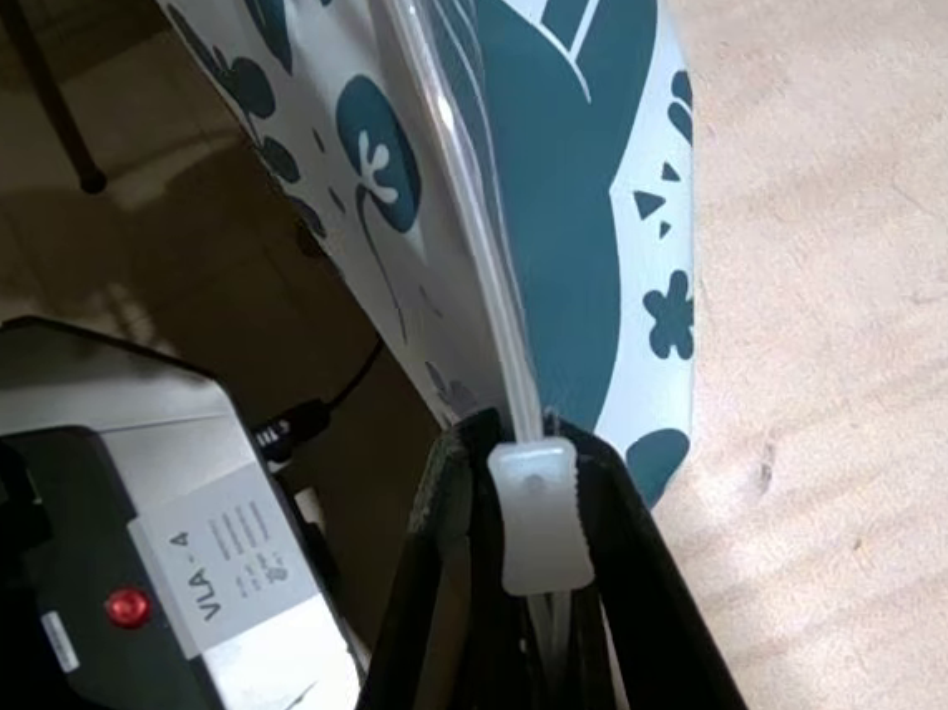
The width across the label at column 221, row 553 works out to 3.8 inches.
